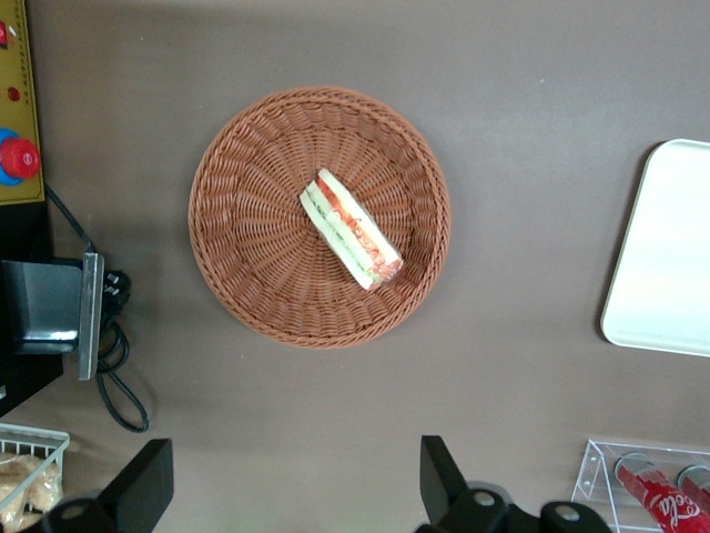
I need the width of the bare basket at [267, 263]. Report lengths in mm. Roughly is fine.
I'd say 288 mm.

